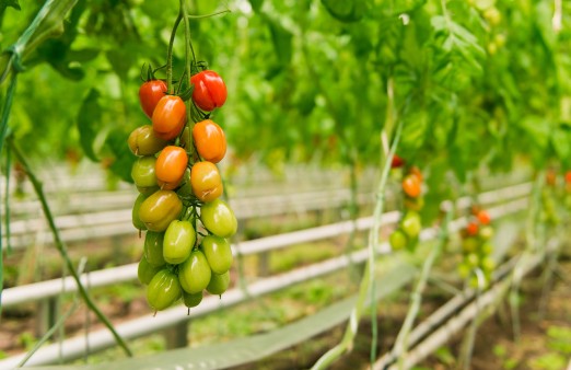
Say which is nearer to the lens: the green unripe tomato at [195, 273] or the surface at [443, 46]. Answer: The green unripe tomato at [195, 273] is closer to the camera.
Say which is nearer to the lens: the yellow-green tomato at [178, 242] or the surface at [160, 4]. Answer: The yellow-green tomato at [178, 242] is closer to the camera.
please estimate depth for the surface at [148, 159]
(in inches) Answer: 27 inches, roughly.
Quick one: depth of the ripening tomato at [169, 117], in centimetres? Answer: Estimated at 64 centimetres.
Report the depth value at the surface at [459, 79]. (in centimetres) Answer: The camera is 92 centimetres from the surface at [459, 79].
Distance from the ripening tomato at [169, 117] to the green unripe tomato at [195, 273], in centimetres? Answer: About 14 centimetres apart.
